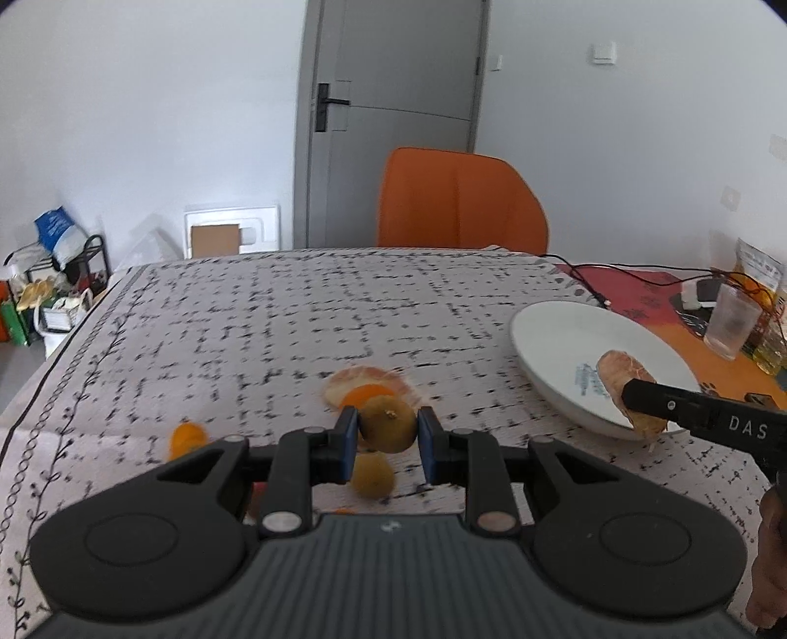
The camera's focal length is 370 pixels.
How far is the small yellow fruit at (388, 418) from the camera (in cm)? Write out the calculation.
Physical size ≈ 2.3 cm
Endpoints: (388, 395), (388, 452)
Apparent size = 452 − 395 = 57 px
Distance from the camera = focal length × physical size / apparent size = 370 × 2.3 / 57 = 14.9 cm
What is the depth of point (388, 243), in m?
0.730
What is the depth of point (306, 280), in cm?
44.2
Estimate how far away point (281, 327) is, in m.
0.346
